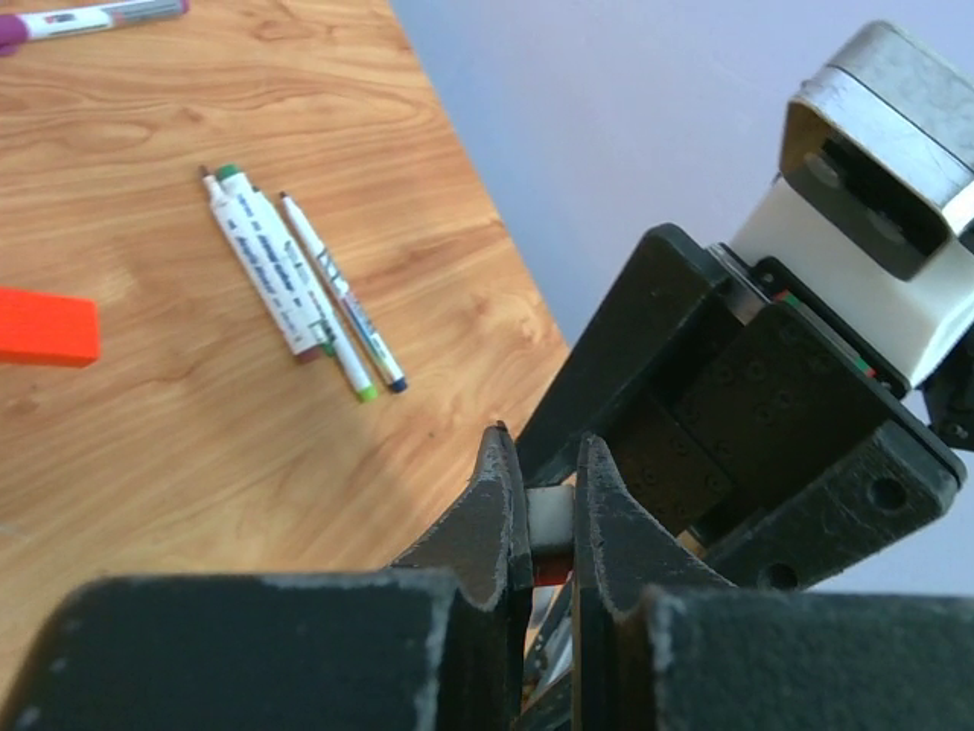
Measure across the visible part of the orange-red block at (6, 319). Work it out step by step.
Real size ≈ 2.7 cm
Edges: (4, 362), (9, 287)
Apparent size = √((9 - 4)² + (362 - 287)²) = 75 px
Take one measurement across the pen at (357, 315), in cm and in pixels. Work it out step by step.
Real size ≈ 13.1 cm
Edges: (284, 192), (402, 391)
Apparent size = √((402 - 284)² + (391 - 192)²) = 231 px
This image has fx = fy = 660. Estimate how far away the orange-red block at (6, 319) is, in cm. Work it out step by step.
Depth = focal length · real size / apparent size = 660 · 2.7 / 75 = 23.8 cm
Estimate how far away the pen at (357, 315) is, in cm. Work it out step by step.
Depth = focal length · real size / apparent size = 660 · 13.1 / 231 = 37.4 cm
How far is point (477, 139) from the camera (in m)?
0.617
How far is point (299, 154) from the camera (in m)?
0.401
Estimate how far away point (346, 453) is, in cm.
35.5
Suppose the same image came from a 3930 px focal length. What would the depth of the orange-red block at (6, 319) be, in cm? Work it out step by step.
Depth = focal length · real size / apparent size = 3930 · 2.7 / 75 = 141.5 cm
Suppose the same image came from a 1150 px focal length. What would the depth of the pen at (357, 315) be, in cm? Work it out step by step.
Depth = focal length · real size / apparent size = 1150 · 13.1 / 231 = 65.2 cm
